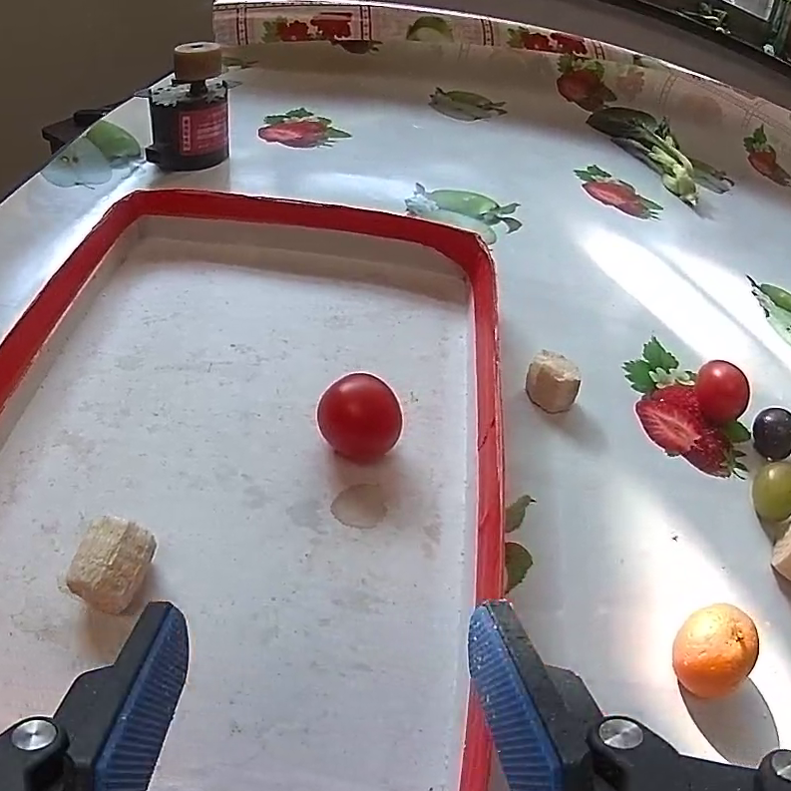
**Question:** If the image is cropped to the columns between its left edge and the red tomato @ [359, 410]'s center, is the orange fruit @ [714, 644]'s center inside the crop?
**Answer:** no

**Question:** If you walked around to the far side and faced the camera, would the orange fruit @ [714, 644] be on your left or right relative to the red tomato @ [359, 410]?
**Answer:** left

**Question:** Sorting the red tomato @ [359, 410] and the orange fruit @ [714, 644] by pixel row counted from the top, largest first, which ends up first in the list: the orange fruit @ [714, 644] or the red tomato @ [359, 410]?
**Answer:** the orange fruit

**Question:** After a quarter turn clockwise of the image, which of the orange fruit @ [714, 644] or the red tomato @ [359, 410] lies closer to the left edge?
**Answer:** the orange fruit

